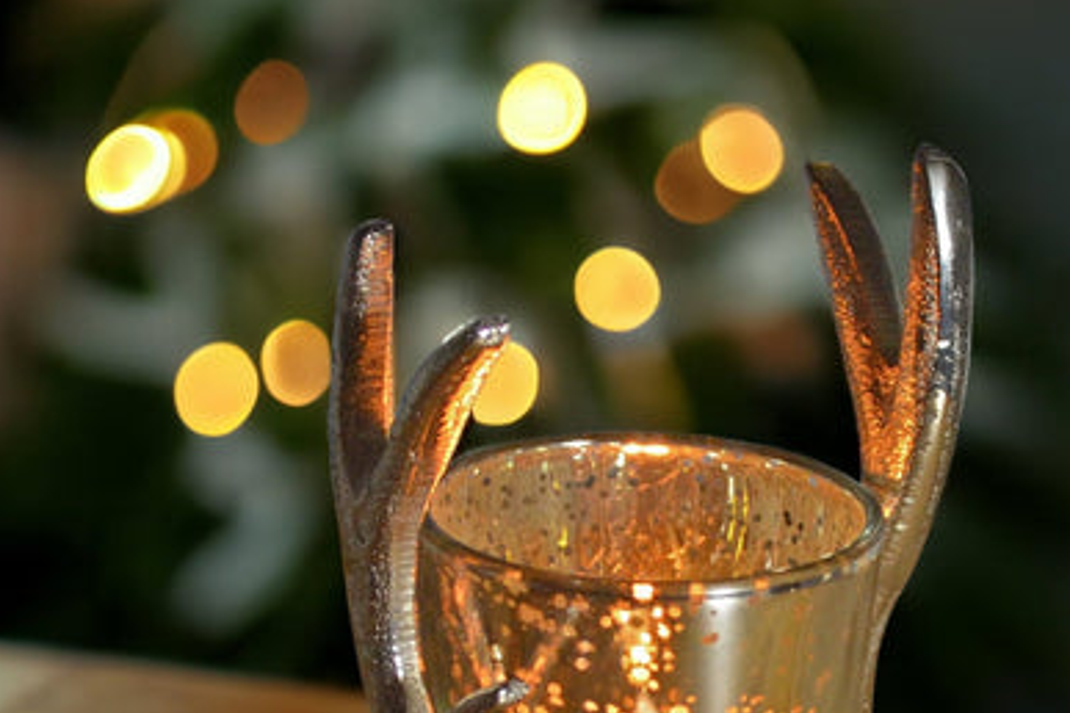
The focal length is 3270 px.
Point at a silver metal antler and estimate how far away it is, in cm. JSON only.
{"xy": [385, 637], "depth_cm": 47.7}
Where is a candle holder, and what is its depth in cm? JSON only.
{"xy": [629, 689], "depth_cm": 46.8}
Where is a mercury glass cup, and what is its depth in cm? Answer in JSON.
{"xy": [651, 692], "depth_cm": 46.8}
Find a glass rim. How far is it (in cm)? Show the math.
Position in the image: (667, 587)
Endpoints: (429, 509), (883, 531)
Apparent size = sqrt((883 - 429)**2 + (531 - 509)**2) = 455 px
Real size ~ 6.6 cm
Depth = focal length * real size / apparent size = 3270 * 6.6 / 455 = 47.4 cm
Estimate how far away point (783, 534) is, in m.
0.519
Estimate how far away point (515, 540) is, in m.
0.521
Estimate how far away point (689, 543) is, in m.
0.529
